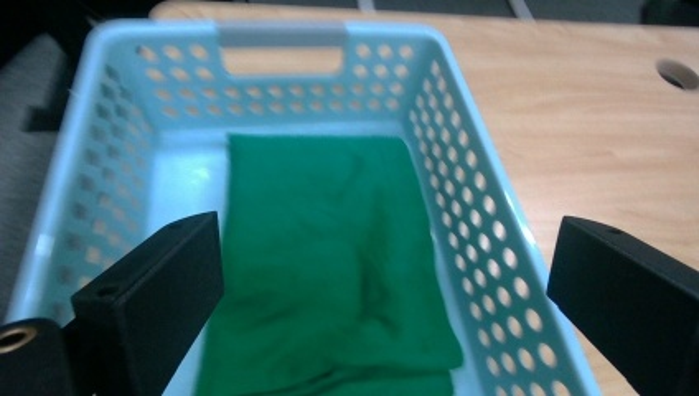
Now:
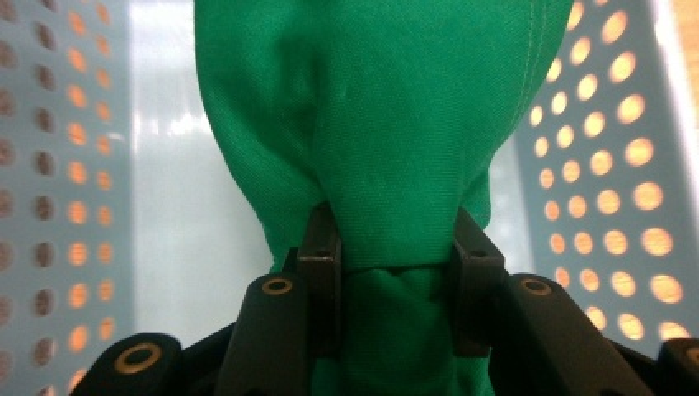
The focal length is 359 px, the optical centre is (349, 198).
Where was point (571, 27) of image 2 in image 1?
[452, 160]
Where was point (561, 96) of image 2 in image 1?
[456, 203]
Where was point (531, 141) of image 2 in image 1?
[446, 236]
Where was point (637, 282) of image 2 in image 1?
[520, 322]
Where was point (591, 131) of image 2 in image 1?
[475, 222]
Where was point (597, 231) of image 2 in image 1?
[493, 292]
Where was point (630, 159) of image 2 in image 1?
[497, 236]
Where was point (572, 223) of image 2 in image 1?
[480, 290]
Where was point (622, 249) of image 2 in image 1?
[508, 300]
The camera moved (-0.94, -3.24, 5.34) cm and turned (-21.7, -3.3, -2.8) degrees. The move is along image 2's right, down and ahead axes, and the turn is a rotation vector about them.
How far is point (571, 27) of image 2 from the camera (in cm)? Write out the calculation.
Match in image 1: (452, 160)
Lens distortion: small
Without the rotation = (452, 160) rotated by (21.7, 3.3, 2.8) degrees = (495, 14)
Parallax in x = 495 - 571 = -76 px
Pixels from centre = 495 - 349 = 146 px
Depth = (focal length * move right - pixels from centre * move ahead) / parallax = (359 * (-0.94) - 146 * 5.34) / (-76) = (-337.46 - 779.64) / (-76) = -1117.1 / (-76) = 14.7 cm
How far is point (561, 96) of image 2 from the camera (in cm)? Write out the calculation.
Match in image 1: (456, 203)
Lens distortion: small
Without the rotation = (456, 203) rotated by (21.7, 3.3, 2.8) degrees = (490, 66)
Parallax in x = 490 - 561 = -71 px
Pixels from centre = 490 - 349 = 141 px
Depth = (focal length * move right - pixels from centre * move ahead) / parallax = (359 * (-0.94) - 141 * 5.34) / (-71) = (-337.46 - 752.94) / (-71) = -1090.4 / (-71) = 15.4 cm
